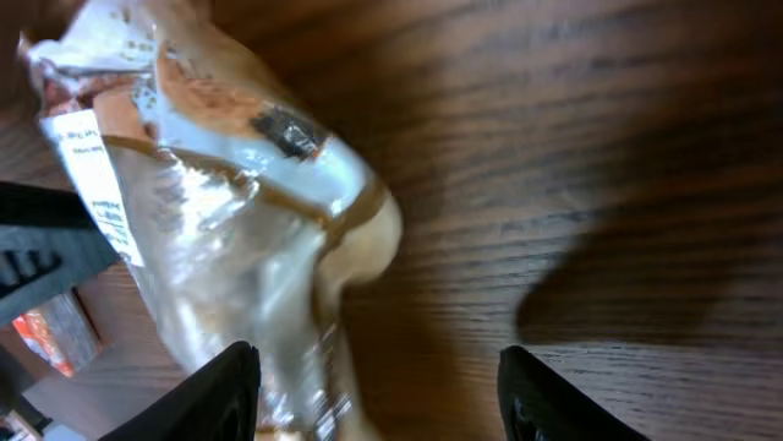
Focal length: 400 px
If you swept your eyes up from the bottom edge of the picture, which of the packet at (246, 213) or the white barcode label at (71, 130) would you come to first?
The packet
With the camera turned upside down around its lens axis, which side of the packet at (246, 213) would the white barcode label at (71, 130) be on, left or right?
Right
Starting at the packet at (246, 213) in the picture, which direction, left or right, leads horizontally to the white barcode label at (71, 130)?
Left
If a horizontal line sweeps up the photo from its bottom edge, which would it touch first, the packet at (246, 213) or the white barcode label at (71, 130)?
The packet
